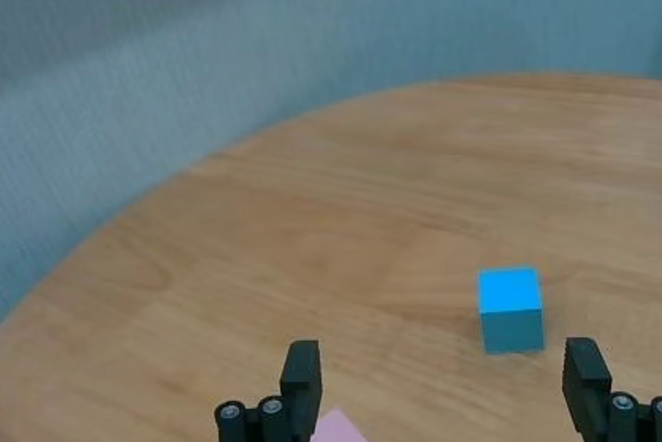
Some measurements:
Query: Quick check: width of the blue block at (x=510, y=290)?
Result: About 3.0 centimeters across.
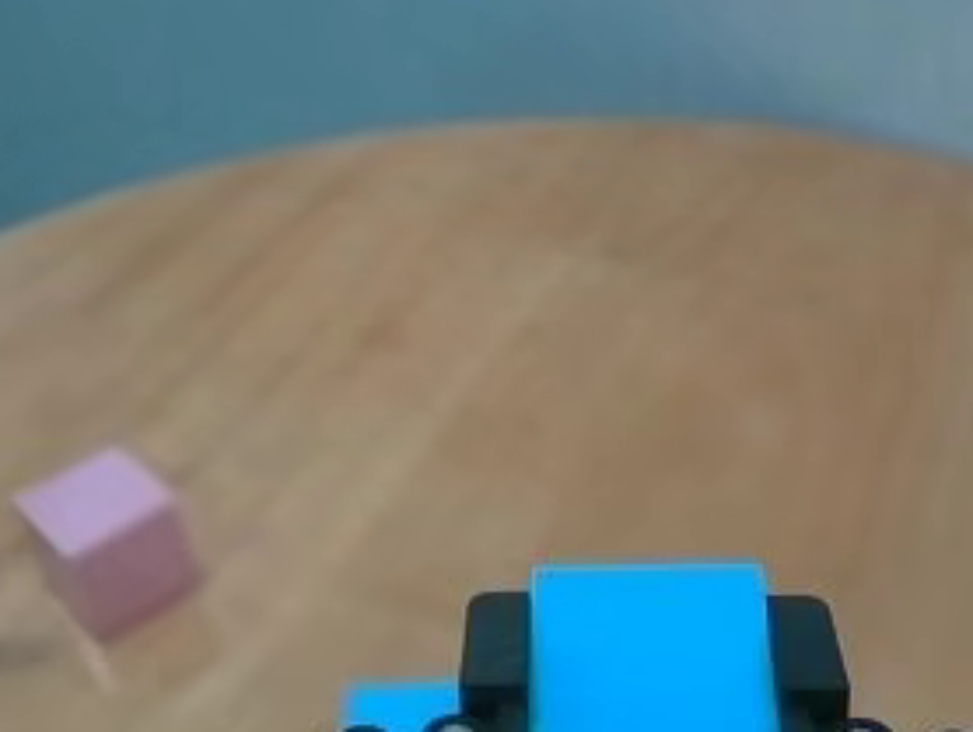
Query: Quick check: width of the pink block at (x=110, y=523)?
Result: About 3.6 centimeters across.
